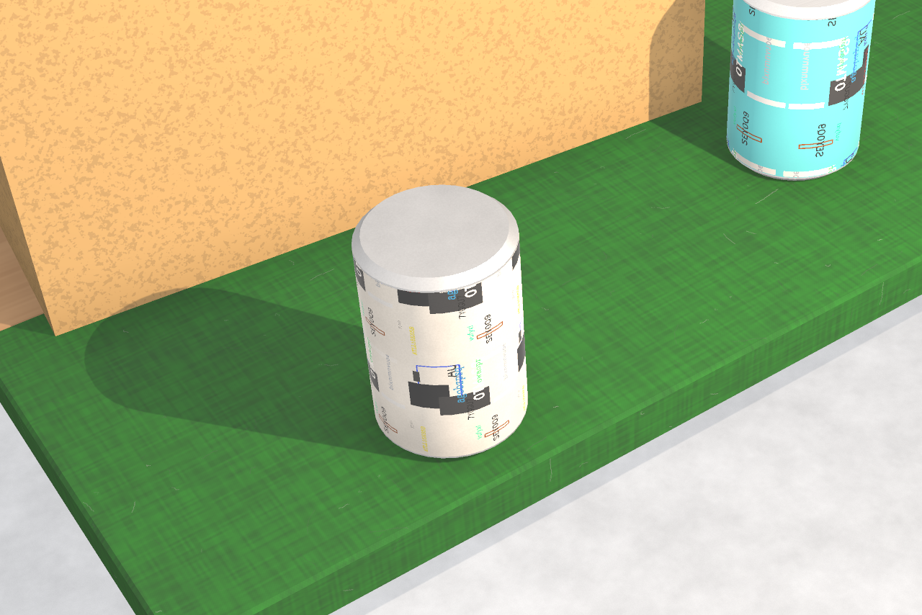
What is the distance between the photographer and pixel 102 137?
2.602ft

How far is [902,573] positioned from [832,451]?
18.1 centimetres

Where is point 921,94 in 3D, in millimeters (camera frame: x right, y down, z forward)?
(272, -126, 962)

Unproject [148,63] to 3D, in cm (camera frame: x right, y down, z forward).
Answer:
(-15.0, -11.7, 78.2)

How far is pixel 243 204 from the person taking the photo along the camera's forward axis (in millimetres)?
856

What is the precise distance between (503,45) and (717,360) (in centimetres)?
21.0

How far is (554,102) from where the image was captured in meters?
0.917

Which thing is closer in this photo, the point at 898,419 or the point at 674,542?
the point at 674,542

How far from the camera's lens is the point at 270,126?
2.742ft

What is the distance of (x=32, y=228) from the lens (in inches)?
31.65

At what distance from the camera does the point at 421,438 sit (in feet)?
2.467

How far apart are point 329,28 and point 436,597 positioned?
981 mm

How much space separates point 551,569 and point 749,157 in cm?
88.4

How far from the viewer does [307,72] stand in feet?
2.715

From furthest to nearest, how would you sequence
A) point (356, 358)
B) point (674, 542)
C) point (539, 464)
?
point (674, 542) → point (356, 358) → point (539, 464)

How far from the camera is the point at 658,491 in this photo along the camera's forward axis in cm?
178.5

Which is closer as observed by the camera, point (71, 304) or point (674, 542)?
point (71, 304)

